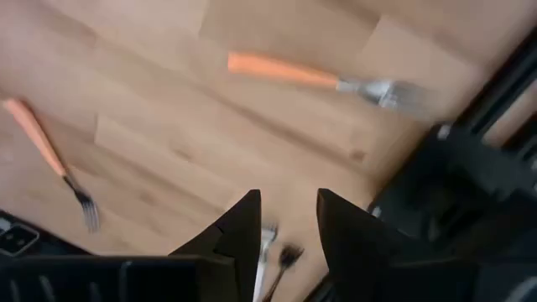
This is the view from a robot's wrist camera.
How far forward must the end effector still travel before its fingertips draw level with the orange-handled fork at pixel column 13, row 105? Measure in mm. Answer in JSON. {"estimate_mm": 242}
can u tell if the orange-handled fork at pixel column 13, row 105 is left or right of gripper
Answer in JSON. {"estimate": "left"}
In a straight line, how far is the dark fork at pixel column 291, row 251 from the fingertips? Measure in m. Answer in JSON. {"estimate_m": 0.279}
